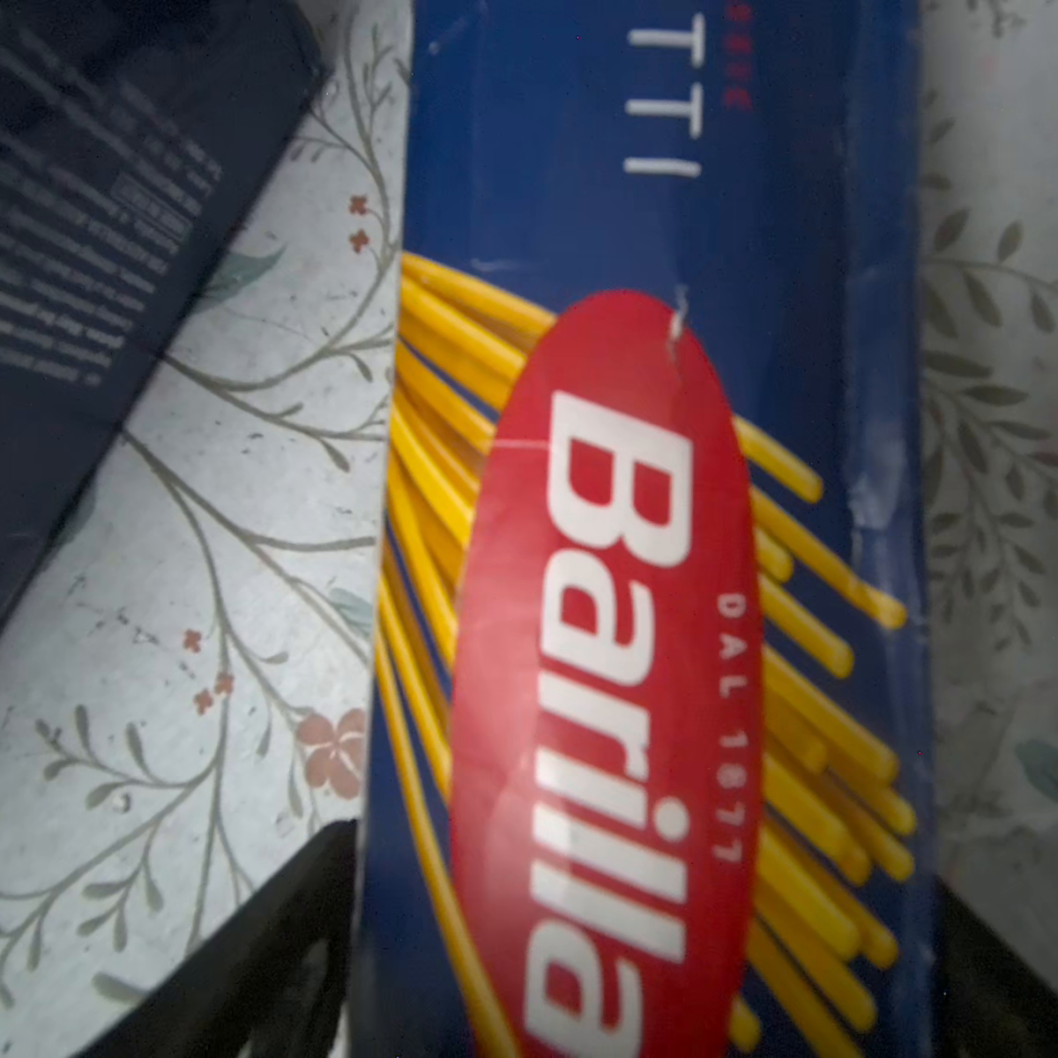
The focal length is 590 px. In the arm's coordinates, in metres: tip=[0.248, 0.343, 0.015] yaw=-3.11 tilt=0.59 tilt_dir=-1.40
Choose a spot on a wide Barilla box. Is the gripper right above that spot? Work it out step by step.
Wide Barilla box: pixel (31, 152)
Going straight down, the gripper lands at: (597, 855)
Offset right in the image ≈ -0.071 m
Offset up in the image ≈ 0.093 m
Image right, in the arm's axes = (cos(yaw), sin(yaw)) = (cos(-3.11), sin(-3.11)) = (-1.000, -0.032)
Image up, in the arm's axes = (-sin(yaw), cos(yaw)) = (0.032, -1.000)
Move = offset right · image right + offset up · image up = -0.071 · (-1.000, -0.032) + 0.093 · (0.032, -1.000) = (0.074, -0.091) m
New position = tip + move = (0.248, 0.343) + (0.074, -0.091) = (0.322, 0.252) m
Distance to move = √(0.074² + (-0.091)²) = 0.117 m
Lined up (within 0.02 m)? 0.117 ≥ 0.02, so no
